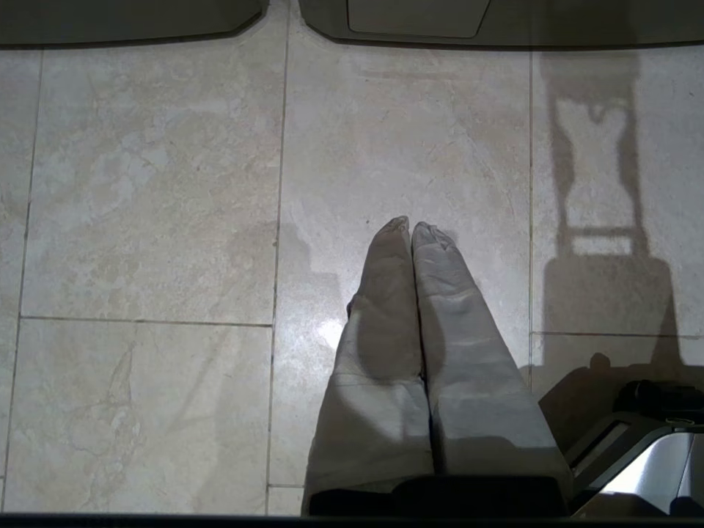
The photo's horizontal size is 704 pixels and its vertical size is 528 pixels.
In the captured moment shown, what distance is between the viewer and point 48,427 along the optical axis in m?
0.637

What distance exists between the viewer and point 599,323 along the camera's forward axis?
0.620 meters

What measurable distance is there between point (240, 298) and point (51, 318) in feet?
0.823

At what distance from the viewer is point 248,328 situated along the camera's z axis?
0.636 m

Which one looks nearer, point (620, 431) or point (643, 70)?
point (620, 431)

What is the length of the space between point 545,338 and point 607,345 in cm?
8.1

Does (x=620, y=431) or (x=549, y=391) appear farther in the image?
(x=549, y=391)

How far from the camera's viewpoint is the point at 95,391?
63.8 cm

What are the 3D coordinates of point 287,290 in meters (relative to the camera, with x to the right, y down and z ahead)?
(-0.085, 0.034, 0.638)

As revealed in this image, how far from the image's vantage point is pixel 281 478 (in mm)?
620

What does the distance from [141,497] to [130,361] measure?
174mm

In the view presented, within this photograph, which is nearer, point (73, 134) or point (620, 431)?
point (620, 431)

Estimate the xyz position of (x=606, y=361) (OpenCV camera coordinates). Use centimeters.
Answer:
(32.9, 12.7, 61.5)

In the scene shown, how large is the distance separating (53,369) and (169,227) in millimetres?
241

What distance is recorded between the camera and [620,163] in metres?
0.635

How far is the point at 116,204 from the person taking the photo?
0.651 meters

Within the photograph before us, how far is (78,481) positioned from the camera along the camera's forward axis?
629 mm

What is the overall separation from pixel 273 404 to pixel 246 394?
38mm

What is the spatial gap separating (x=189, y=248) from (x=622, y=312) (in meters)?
0.574

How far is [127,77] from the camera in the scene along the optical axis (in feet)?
2.175

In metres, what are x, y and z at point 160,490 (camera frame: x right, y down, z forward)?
(-0.245, 0.291, 0.624)
